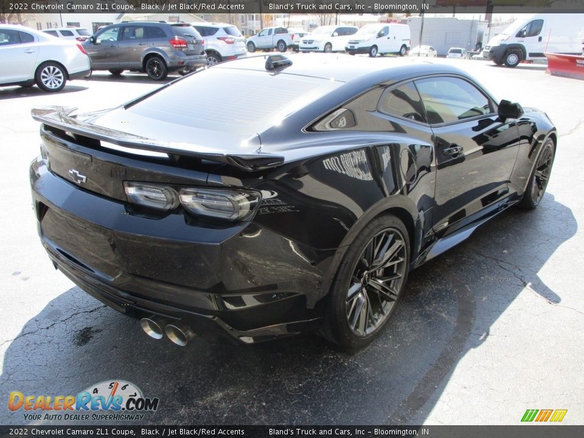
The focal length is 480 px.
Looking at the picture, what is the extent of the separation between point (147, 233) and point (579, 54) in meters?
26.5

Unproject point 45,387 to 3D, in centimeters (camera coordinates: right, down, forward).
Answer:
(-124, 85, 240)

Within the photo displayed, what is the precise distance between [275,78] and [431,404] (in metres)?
2.08

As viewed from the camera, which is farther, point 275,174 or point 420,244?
point 420,244

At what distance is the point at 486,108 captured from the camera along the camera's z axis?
3881 millimetres

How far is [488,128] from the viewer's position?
3670 millimetres

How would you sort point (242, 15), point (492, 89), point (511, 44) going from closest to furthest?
point (492, 89)
point (511, 44)
point (242, 15)

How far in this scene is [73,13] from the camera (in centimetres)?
4741

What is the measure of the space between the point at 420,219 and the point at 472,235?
1630mm

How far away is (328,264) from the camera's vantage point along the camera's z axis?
2268mm

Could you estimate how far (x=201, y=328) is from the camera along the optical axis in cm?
207

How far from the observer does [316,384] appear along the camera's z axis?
2.47 metres

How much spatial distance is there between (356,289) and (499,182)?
2.09 m

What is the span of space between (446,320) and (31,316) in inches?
103

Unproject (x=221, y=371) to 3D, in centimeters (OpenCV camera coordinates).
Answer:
(-38, 81, 254)

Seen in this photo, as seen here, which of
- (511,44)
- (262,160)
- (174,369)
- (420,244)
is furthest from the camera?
(511,44)

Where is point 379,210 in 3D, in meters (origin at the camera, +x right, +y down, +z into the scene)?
(0.46, -0.05, 2.50)

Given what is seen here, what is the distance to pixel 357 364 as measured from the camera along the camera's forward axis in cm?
263

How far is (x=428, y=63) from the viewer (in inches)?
137

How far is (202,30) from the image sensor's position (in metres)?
19.1

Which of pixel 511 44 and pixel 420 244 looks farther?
pixel 511 44

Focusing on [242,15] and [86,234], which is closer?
[86,234]

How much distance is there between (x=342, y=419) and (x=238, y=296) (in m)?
0.81
